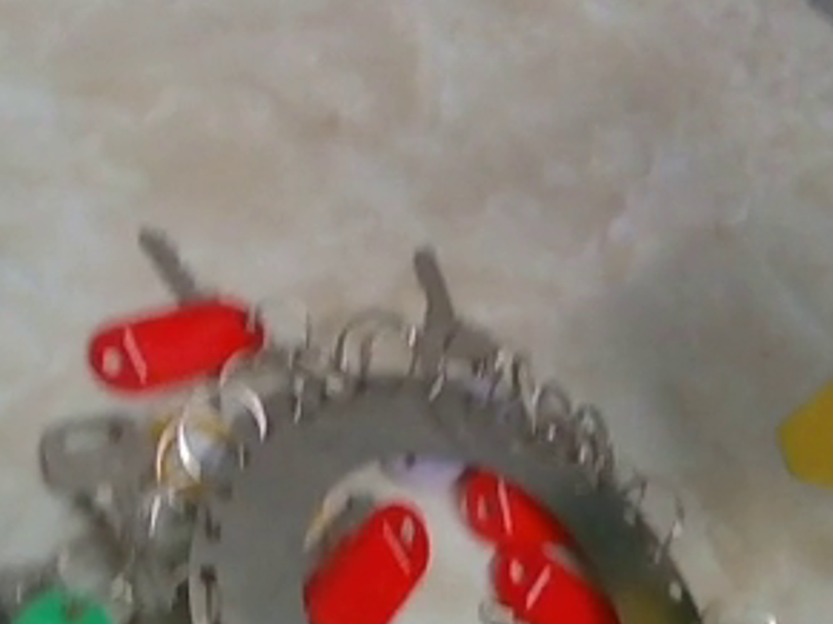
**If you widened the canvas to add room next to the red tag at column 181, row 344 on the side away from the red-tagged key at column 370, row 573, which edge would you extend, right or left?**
Left

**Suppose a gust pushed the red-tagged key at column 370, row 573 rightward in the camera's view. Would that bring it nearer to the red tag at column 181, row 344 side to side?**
No

